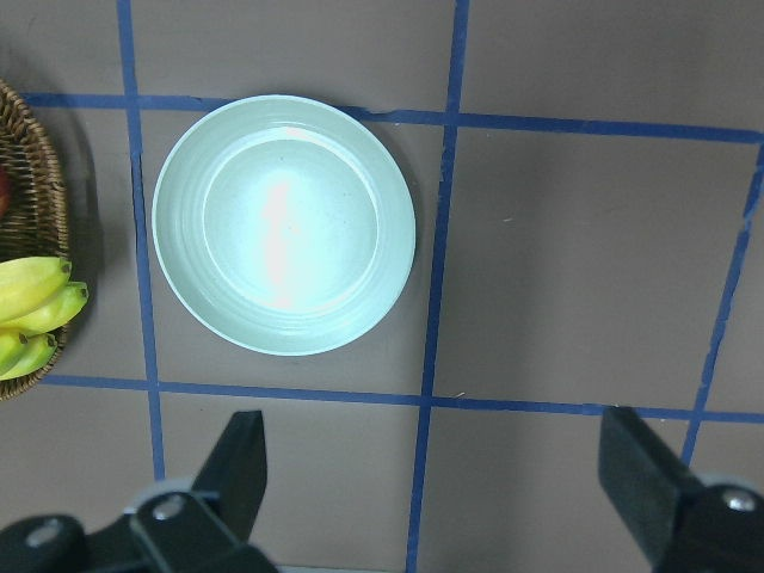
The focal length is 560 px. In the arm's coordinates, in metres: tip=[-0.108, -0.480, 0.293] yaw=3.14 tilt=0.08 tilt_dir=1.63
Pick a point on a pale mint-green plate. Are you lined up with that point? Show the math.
Pale mint-green plate: at (282, 217)
Going straight down, the gripper lands at: (412, 234)
Error right in the picture ≈ -0.100 m
Error up in the picture ≈ 0.012 m
Picture right, in the arm's axes = (cos(yaw), sin(yaw)) = (cos(3.14), sin(3.14)) = (-1.000, 0.002)
Picture up, in the arm's axes = (-sin(yaw), cos(yaw)) = (-0.002, -1.000)
Move = error right * picture right + error up * picture up = -0.100 * (-1.000, 0.002) + 0.012 * (-0.002, -1.000) = (0.100, -0.012) m
Target = tip + move = (-0.108, -0.480) + (0.100, -0.012) = (-0.008, -0.492) m
Length of the move = sqrt(0.100^2 + (-0.012)^2) = 0.101 m
Lined up (within 0.02 m)? 0.101 >= 0.02, so no
